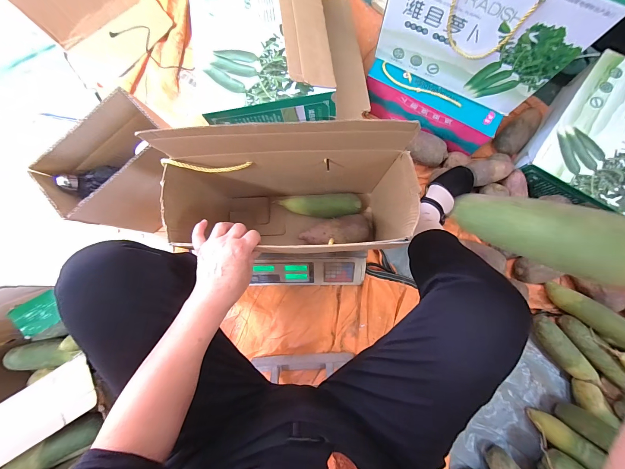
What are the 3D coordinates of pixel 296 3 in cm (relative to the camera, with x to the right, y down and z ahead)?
(-3.1, -44.0, 52.0)

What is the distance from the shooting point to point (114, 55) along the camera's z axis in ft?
2.76

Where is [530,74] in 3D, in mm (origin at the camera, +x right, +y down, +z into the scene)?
(431, -316, 540)

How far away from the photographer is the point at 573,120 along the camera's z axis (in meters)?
0.65

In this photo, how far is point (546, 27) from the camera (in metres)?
0.46

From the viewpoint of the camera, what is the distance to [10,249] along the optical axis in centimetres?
91.3

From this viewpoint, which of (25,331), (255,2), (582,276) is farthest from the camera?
(255,2)

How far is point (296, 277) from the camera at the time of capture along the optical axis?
728 mm

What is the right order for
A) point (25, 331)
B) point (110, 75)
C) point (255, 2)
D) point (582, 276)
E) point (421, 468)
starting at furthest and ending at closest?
1. point (110, 75)
2. point (255, 2)
3. point (25, 331)
4. point (421, 468)
5. point (582, 276)

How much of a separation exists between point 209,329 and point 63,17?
42.55 inches

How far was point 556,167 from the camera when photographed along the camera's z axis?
63.2 centimetres

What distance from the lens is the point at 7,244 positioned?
0.91 m

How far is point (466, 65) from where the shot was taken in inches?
22.94

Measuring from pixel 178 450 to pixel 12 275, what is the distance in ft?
3.32

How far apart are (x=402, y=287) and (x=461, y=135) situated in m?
0.41

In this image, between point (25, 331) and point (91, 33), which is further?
point (91, 33)

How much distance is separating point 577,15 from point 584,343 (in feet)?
2.27

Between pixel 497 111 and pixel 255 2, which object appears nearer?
pixel 255 2

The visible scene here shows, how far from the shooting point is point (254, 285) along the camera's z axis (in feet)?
2.44

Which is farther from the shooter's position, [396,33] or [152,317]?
[396,33]

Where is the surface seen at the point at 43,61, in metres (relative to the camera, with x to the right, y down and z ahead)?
(-0.839, -0.540, 0.852)

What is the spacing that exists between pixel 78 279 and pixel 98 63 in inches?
33.57

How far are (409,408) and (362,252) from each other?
349mm
